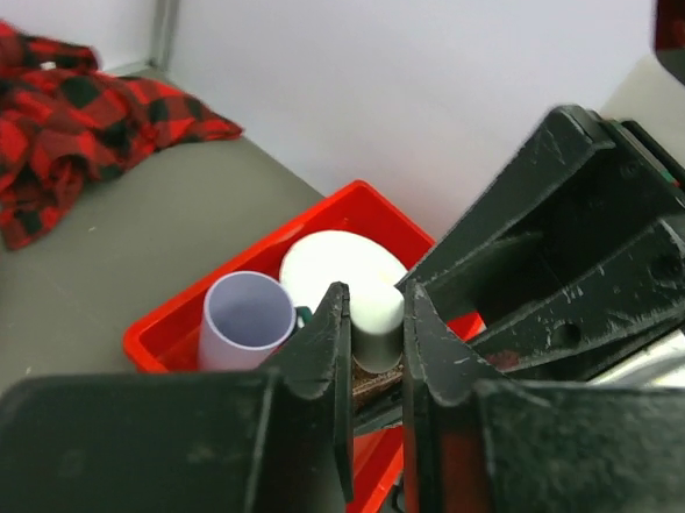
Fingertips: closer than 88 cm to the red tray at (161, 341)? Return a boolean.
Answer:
True
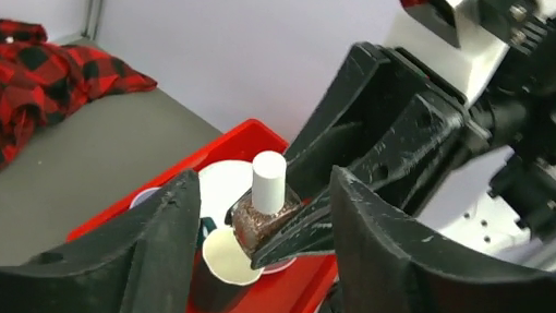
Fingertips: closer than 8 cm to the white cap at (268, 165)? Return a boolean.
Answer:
True
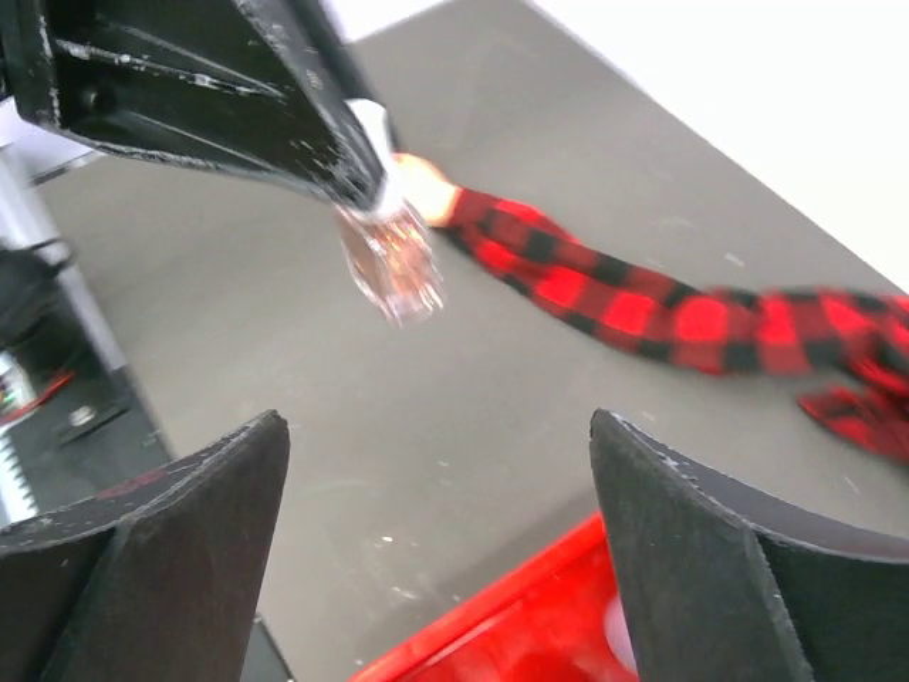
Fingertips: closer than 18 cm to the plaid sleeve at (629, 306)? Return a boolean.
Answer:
False
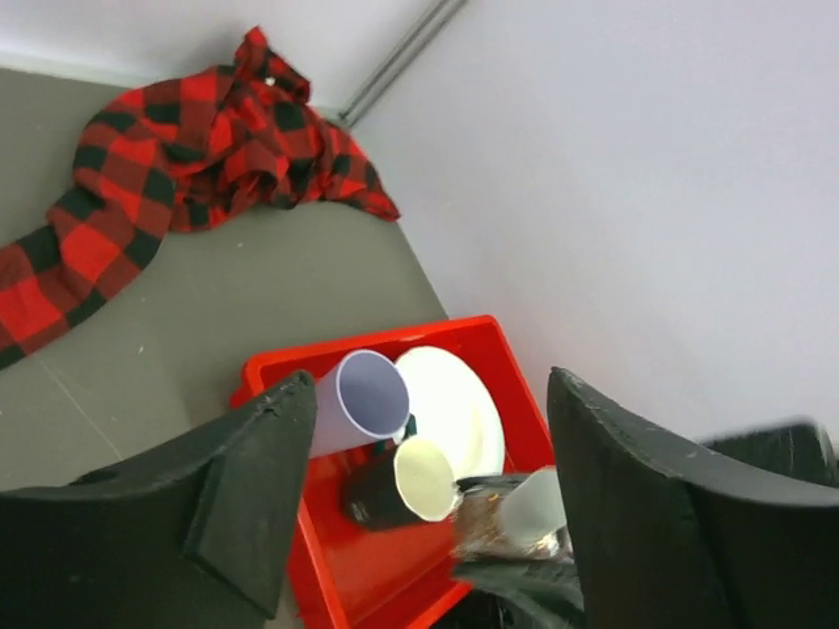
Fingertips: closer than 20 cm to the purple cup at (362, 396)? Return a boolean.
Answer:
False
